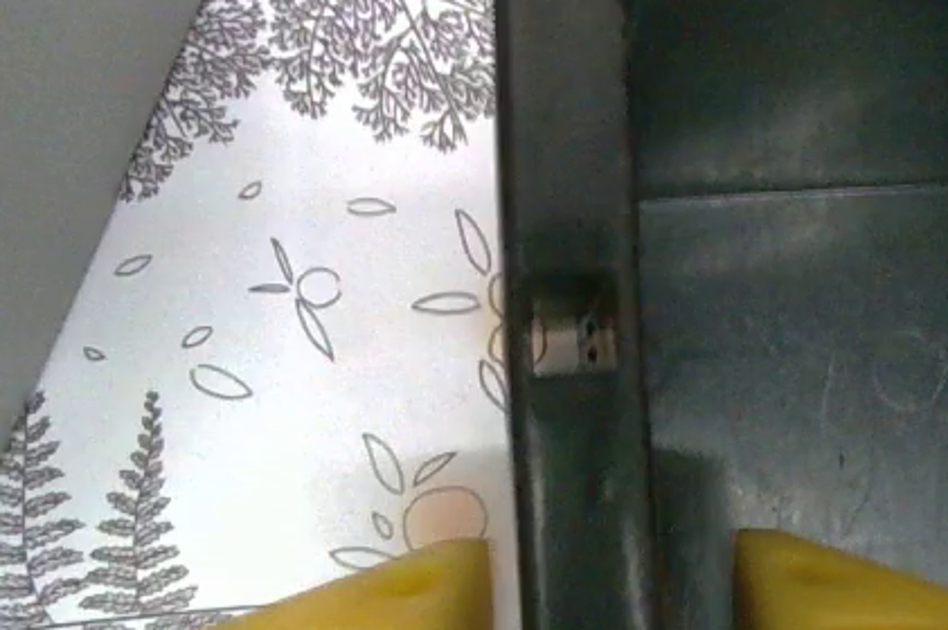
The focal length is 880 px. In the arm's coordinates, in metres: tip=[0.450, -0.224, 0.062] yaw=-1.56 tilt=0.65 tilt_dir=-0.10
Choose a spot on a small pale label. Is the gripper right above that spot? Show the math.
Small pale label: at (586, 347)
Going straight down, the gripper lands at: (610, 576)
Error right in the picture ≈ -0.004 m
Error up in the picture ≈ 0.021 m
Picture right, in the arm's axes = (cos(yaw), sin(yaw)) = (cos(-1.56), sin(-1.56)) = (0.011, -1.000)
Picture up, in the arm's axes = (-sin(yaw), cos(yaw)) = (1.000, 0.011)
Move = error right * picture right + error up * picture up = -0.004 * (0.011, -1.000) + 0.021 * (1.000, 0.011) = (0.021, 0.004) m
Goal = tip + move = (0.450, -0.224) + (0.021, 0.004) = (0.471, -0.220) m
Distance to move = sqrt(0.021^2 + 0.004^2) = 0.021 m
Lined up (within 0.02 m)? 0.021 >= 0.02, so no
